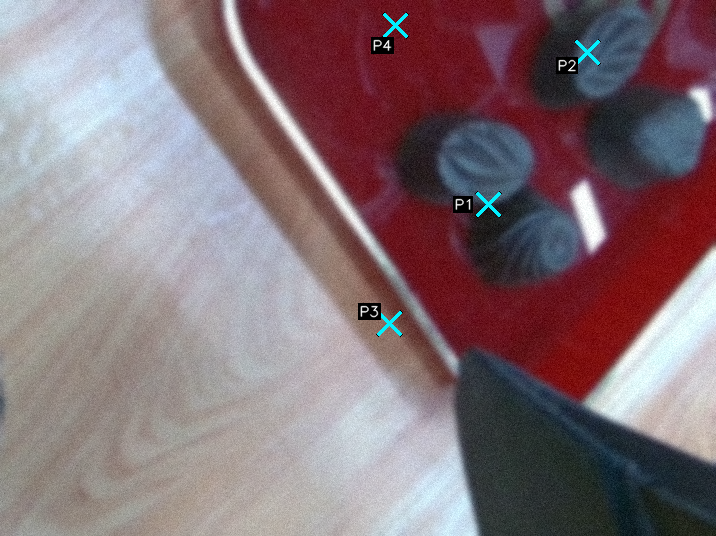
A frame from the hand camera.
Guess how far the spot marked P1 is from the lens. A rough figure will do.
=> 230 mm.
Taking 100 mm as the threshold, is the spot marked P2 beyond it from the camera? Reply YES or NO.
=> YES.
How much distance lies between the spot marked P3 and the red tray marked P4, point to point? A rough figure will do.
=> 78 mm.
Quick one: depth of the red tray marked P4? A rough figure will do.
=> 208 mm.
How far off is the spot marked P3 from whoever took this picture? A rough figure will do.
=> 224 mm.
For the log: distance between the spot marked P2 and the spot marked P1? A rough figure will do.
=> 48 mm.
